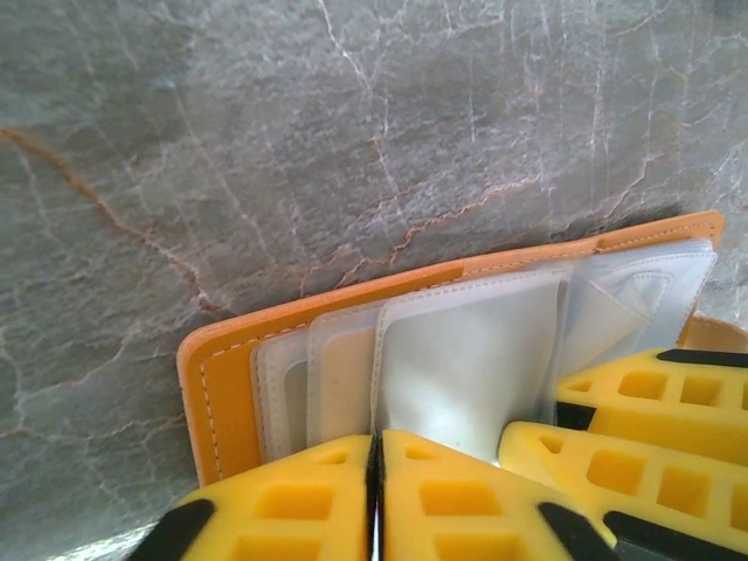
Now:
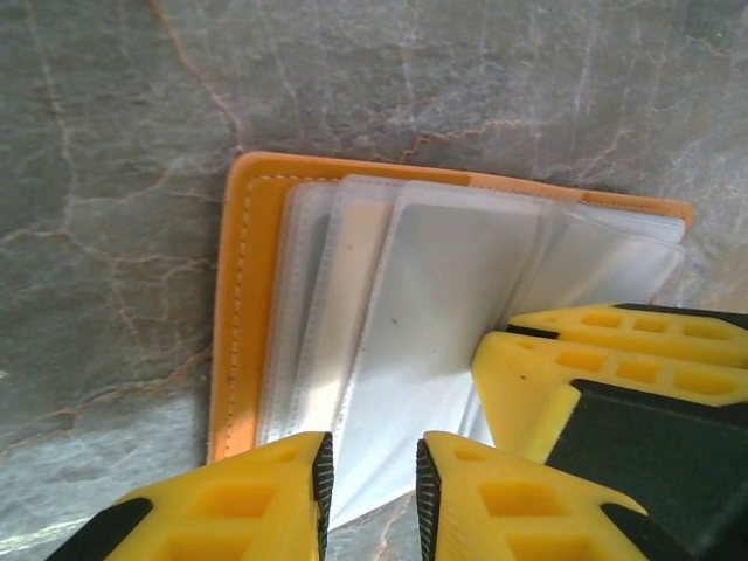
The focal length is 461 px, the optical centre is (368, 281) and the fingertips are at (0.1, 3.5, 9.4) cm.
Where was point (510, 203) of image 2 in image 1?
[517, 281]
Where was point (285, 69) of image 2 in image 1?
[240, 201]
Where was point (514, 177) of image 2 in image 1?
[521, 246]
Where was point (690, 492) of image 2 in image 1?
out of view
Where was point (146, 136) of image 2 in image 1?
[93, 311]
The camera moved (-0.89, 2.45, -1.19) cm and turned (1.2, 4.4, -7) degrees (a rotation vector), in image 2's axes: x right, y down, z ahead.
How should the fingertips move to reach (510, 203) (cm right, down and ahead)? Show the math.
Match in image 1: (517, 281)
Lens distortion: small
With the camera's turn undone = (517, 281) rotated by (-1.2, -4.4, 7) degrees = (477, 306)
Parallax in y = 306 − 203 = 103 px
Pixels from centre = 306 − 281 = 25 px
Depth = (focal length × move down − pixels from centre × move ahead) / parallax = (461 × 2.45 − 25 × (-1.19)) / 103 = (1129.45 − (-29.75)) / 103 = 1159.2 / 103 = 11.3 cm
Right of the camera = (x − centre x) × depth / focal length = (510 − 368) × 11.3 / 461 = 3.5 cm
Down from the camera = (y − centre y) × depth / focal length = (203 − 281) × 11.3 / 461 = -1.9 cm
Offset = (right, down, depth) − fingertips = (3.5, -1.9, 11.3) − (0.1, 3.5, 9.4) = (3.4, -5.4, 1.9) cm
Is that point where the fingertips would close? no
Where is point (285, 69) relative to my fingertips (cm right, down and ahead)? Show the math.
Match in image 1: (240, 201)
Lens distortion: small
With the camera's turn undone = (240, 201) rotated by (-1.2, -4.4, 7) degrees = (212, 192)
Parallax in y = 192 − 69 = 123 px
Pixels from centre = 192 − 281 = -89 px
Depth = (focal length × move down − pixels from centre × move ahead) / parallax = (461 × 2.45 − (-89) × (-1.19)) / 123 = (1129.45 − 105.91) / 123 = 1023.54 / 123 = 8.3 cm
Right of the camera = (x − centre x) × depth / focal length = (285 − 368) × 8.3 / 461 = -1.5 cm
Down from the camera = (y − centre y) × depth / focal length = (69 − 281) × 8.3 / 461 = -3.8 cm
Offset = (right, down, depth) − fingertips = (-1.5, -3.8, 8.3) − (0.1, 3.5, 9.4) = (-1.6, -7.3, -1.1) cm
Is that point where the fingertips would close? no
